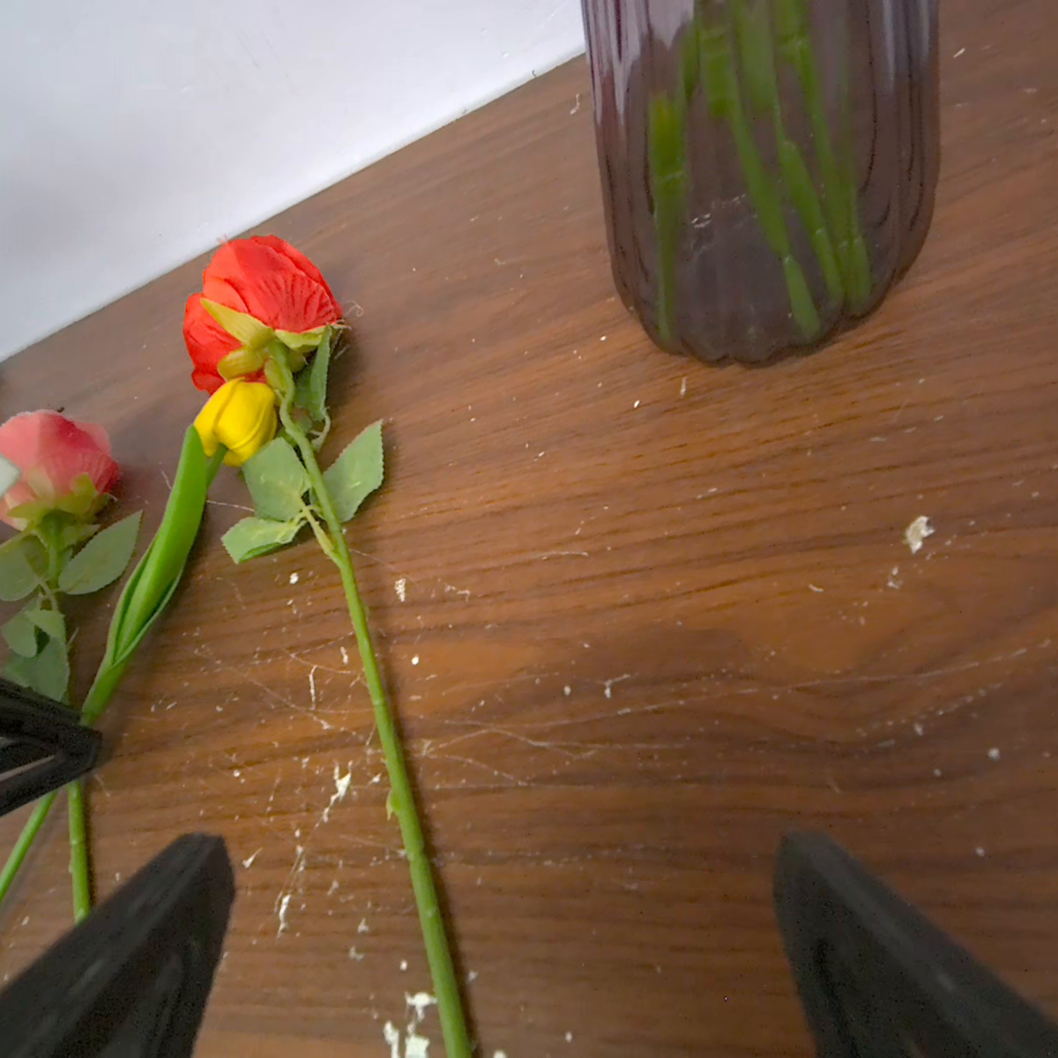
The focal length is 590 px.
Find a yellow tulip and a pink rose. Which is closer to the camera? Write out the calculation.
Yellow tulip: at (235, 420), depth ≈ 30.4 cm
Pink rose: at (50, 459), depth ≈ 33.8 cm
Depths: 30.4 < 33.8
Closer: yellow tulip
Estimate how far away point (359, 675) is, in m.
0.222
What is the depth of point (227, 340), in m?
0.308
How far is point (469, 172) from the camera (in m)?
0.385
